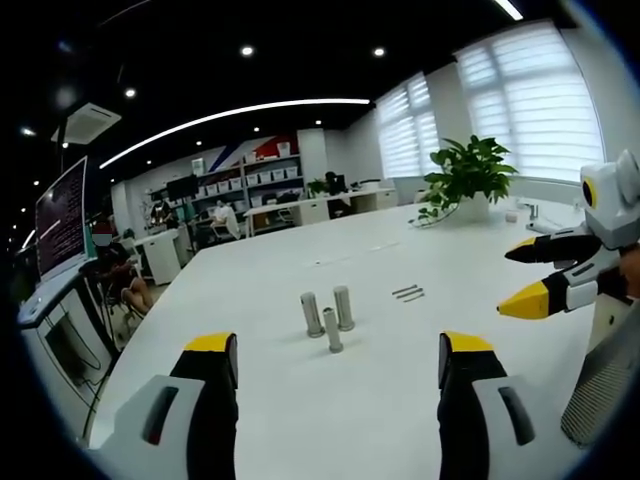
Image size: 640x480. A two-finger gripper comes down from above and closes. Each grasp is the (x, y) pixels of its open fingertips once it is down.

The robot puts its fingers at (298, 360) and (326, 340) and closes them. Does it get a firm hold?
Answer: No

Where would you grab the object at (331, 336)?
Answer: [[317, 332], [346, 327]]

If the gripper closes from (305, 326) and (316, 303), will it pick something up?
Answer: Yes

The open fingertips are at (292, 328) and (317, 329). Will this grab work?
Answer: No

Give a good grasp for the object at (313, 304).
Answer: [[300, 313], [322, 314]]

